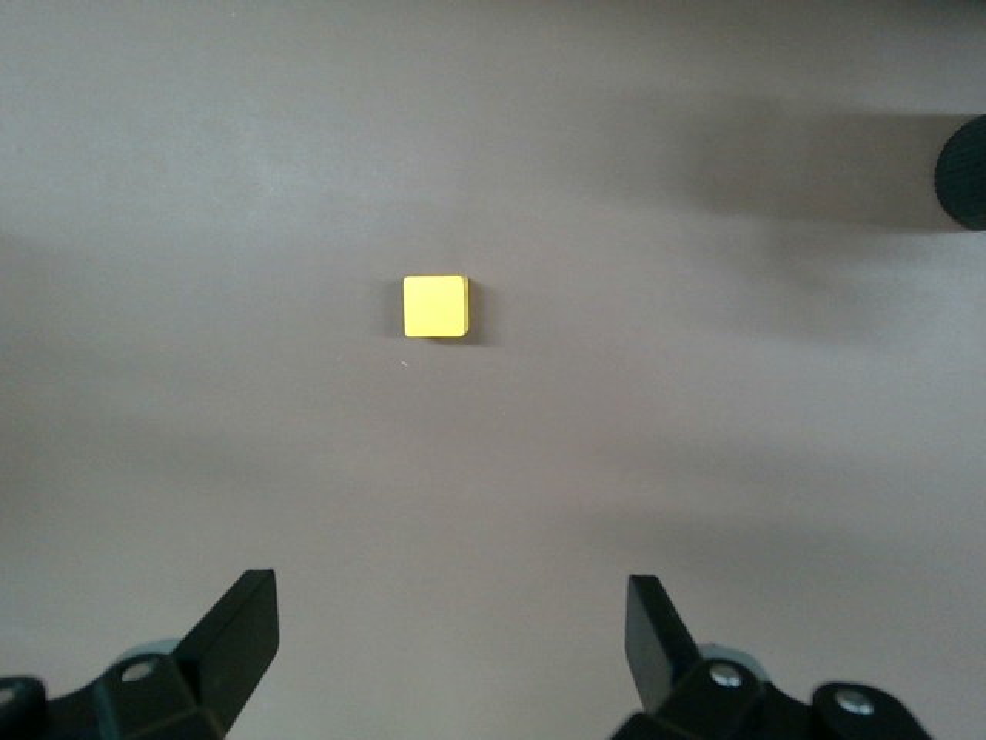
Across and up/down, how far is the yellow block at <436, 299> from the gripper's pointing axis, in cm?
left by 3.5 and up by 8.1
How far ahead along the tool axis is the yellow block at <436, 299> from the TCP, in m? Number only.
0.335
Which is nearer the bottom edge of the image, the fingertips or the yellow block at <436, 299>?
the fingertips
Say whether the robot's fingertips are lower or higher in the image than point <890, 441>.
lower
